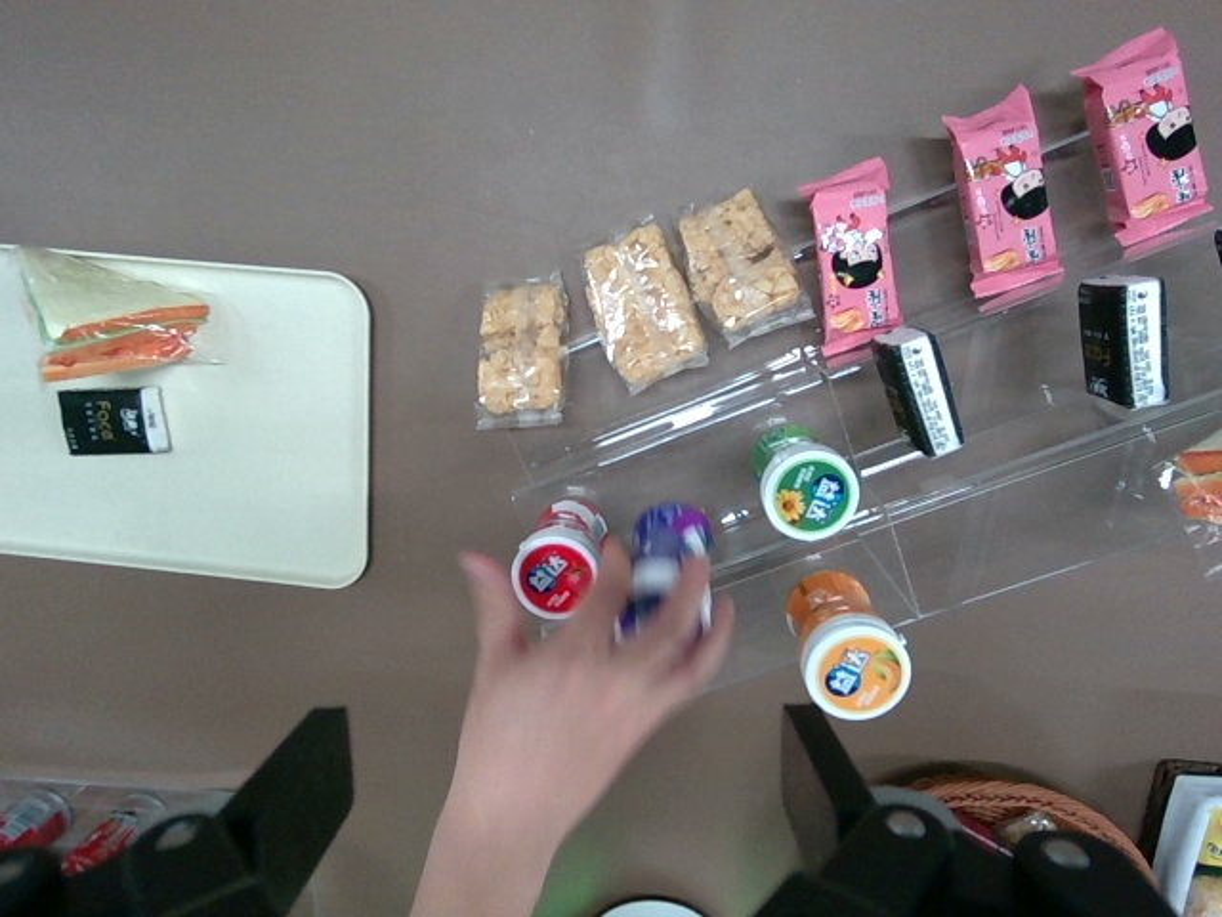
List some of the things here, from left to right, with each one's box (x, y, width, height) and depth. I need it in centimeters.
- white tray: [0, 246, 370, 342]; 62.0 cm
- clear acrylic display stand: [0, 774, 315, 143]; 69.6 cm
- clear acrylic display stand: [512, 136, 710, 548]; 57.0 cm
- orange bottle: [787, 569, 124, 151]; 37.6 cm
- pink snack package: [798, 157, 105, 198]; 48.4 cm
- brown wicker basket: [907, 774, 250, 111]; 59.7 cm
- pink snack package: [941, 84, 123, 214]; 47.3 cm
- pink snack package: [1073, 29, 139, 217]; 46.3 cm

